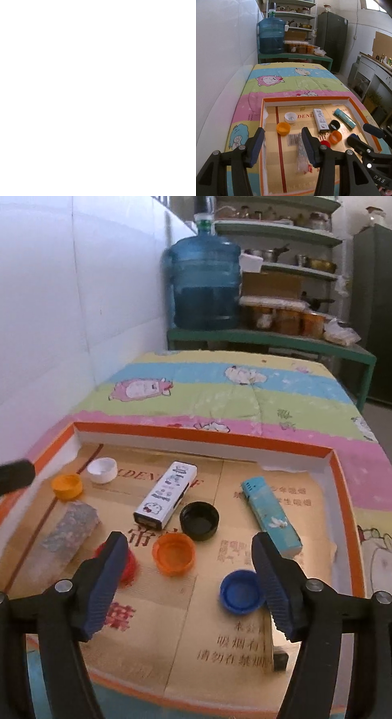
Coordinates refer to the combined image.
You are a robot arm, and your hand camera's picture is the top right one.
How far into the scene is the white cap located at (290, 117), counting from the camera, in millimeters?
Approximately 225 millimeters
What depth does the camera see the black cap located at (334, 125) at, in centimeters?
Approximately 20.5 centimeters
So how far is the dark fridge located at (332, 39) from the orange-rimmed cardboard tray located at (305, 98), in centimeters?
Approximately 199.4 centimeters
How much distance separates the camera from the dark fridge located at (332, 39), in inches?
Approximately 53.2 inches
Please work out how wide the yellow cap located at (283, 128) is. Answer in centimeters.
Approximately 3.1 centimeters
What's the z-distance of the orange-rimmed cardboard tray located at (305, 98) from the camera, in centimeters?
Approximately 26.1 centimeters
